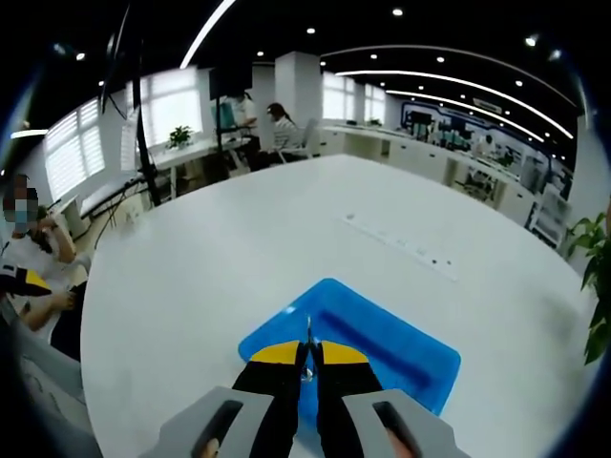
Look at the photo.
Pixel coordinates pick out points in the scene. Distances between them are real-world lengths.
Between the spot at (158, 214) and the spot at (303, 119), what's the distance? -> 3745 mm
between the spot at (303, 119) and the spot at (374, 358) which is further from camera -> the spot at (303, 119)
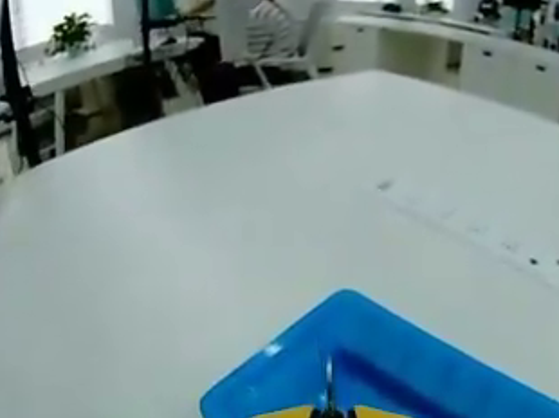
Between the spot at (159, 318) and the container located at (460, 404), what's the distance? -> 233 mm
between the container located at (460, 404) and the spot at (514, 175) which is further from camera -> the spot at (514, 175)
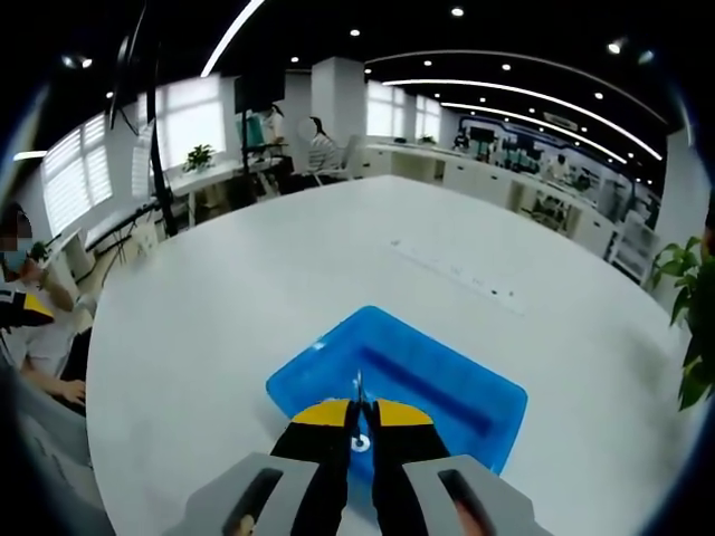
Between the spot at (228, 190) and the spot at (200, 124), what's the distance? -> 1875 mm
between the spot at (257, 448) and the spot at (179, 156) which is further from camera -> the spot at (179, 156)
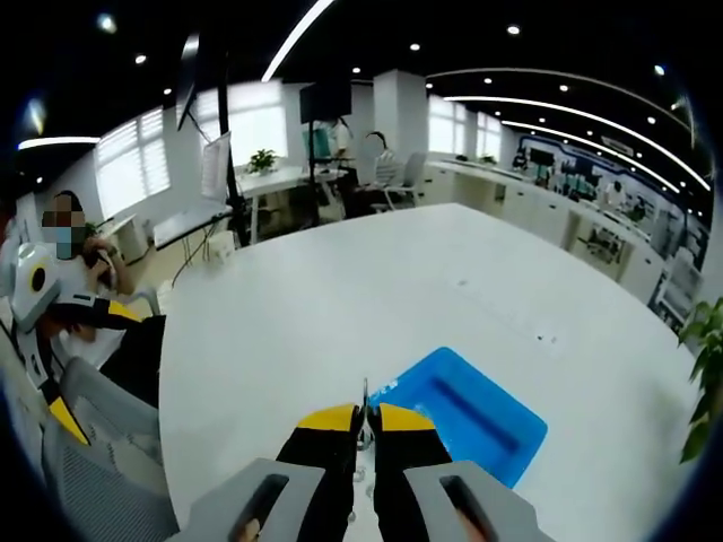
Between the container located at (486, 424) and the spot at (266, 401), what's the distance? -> 271 mm
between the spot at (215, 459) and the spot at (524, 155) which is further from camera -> the spot at (524, 155)
